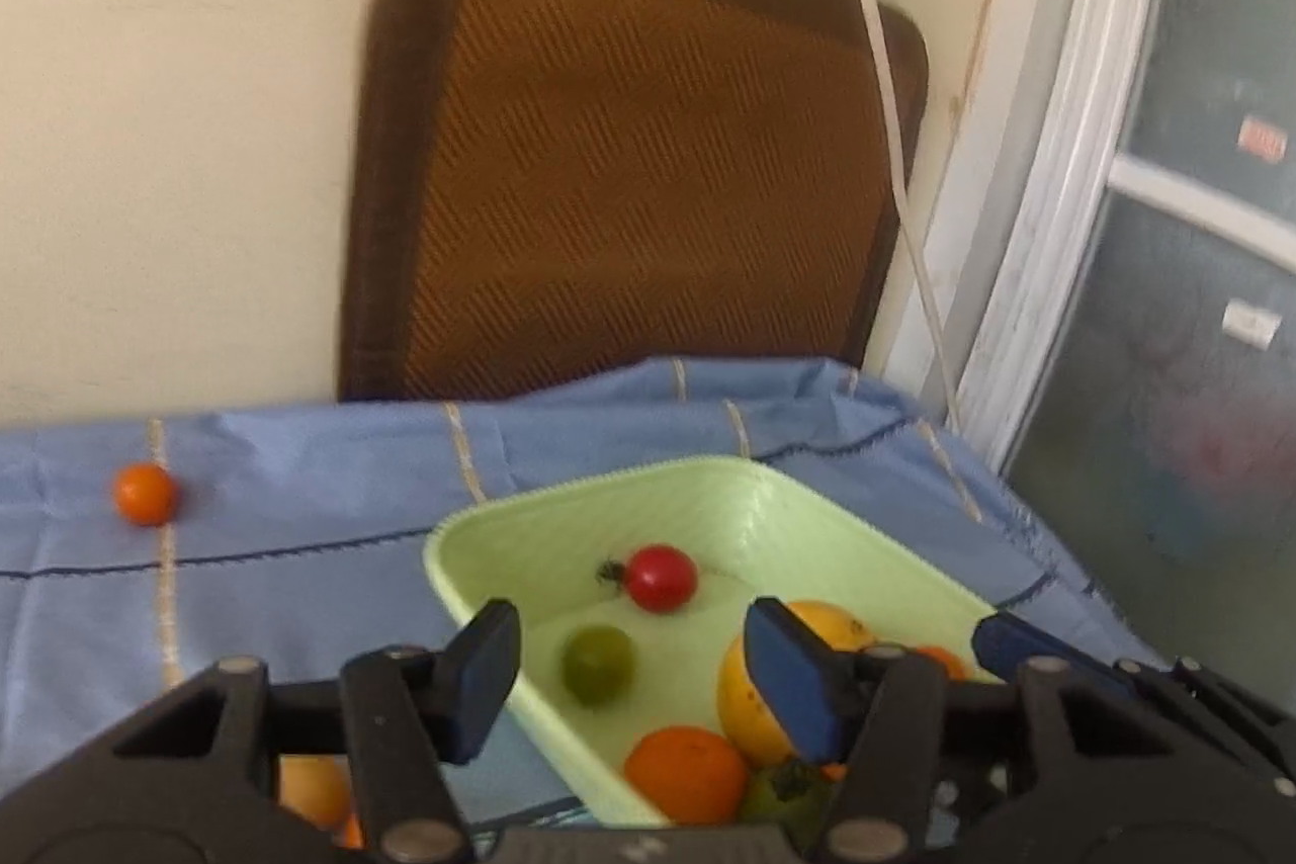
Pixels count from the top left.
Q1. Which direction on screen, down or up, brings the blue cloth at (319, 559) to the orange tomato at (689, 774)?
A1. down

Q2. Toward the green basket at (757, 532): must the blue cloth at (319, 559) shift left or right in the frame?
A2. right

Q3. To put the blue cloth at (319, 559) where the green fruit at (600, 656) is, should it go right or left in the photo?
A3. right

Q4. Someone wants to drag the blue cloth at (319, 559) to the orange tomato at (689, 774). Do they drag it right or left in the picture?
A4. right

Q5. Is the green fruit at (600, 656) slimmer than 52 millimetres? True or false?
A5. true

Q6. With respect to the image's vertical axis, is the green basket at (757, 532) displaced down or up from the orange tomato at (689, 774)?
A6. up

